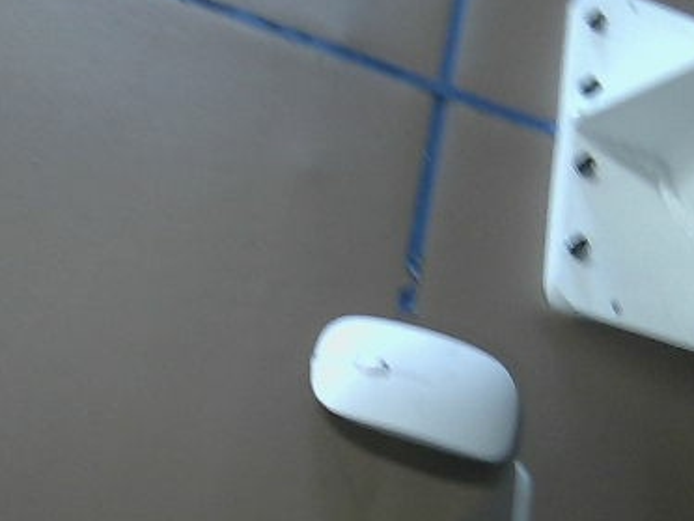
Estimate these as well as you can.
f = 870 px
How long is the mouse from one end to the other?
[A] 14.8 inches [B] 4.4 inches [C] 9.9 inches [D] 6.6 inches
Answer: B
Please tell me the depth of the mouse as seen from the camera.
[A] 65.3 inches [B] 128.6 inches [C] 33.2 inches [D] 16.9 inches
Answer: D
